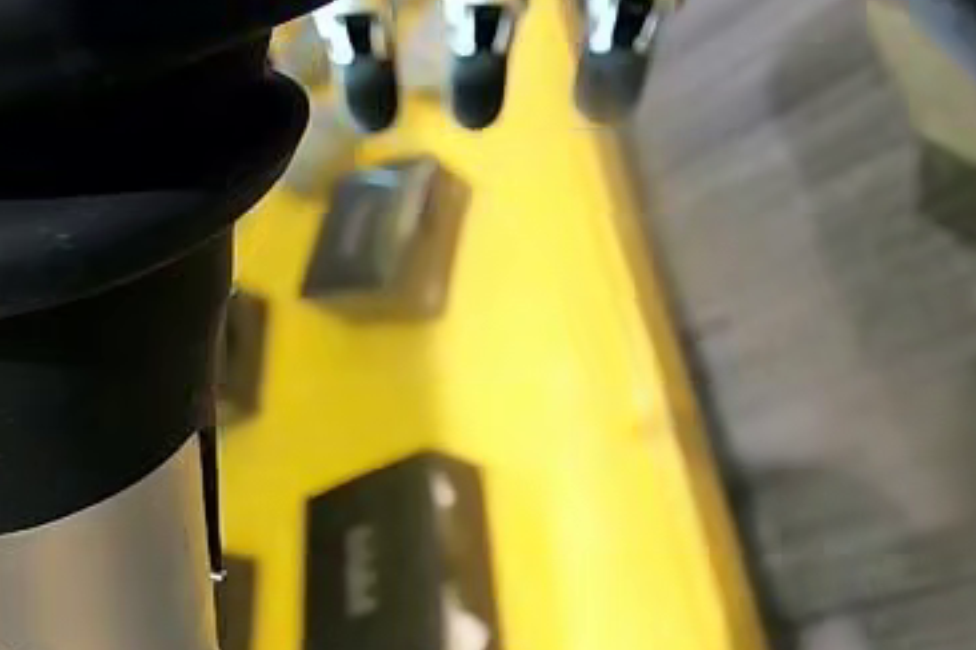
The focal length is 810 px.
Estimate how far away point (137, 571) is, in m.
0.073
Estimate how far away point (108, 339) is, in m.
0.061
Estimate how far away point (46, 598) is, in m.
0.069
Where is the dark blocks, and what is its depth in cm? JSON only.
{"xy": [393, 576], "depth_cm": 46.4}
